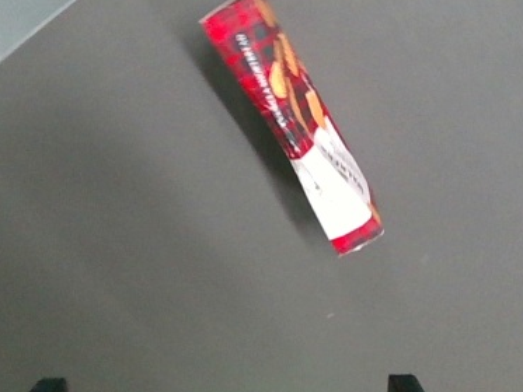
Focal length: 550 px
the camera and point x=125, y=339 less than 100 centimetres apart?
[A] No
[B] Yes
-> [B] Yes
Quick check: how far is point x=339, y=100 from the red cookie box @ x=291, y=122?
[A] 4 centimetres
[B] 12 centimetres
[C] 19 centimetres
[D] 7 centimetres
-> [B] 12 centimetres
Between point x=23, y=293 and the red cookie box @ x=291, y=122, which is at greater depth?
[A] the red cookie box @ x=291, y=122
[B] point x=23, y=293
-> [B] point x=23, y=293
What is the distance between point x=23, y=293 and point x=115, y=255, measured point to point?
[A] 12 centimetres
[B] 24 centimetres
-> [A] 12 centimetres
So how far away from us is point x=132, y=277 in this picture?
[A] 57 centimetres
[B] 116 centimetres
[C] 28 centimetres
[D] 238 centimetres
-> [A] 57 centimetres
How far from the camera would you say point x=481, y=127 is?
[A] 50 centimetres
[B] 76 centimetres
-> [A] 50 centimetres
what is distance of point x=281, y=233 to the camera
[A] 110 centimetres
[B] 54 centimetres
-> [B] 54 centimetres
